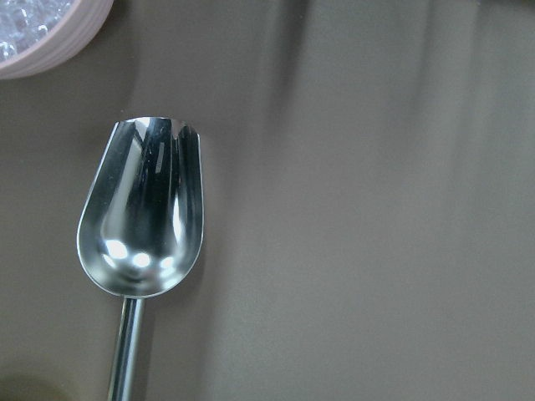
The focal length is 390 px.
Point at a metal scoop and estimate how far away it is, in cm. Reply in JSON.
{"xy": [140, 227], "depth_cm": 31.1}
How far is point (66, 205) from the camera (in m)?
0.341
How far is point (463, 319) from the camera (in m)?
0.341
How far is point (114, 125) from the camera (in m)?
0.337
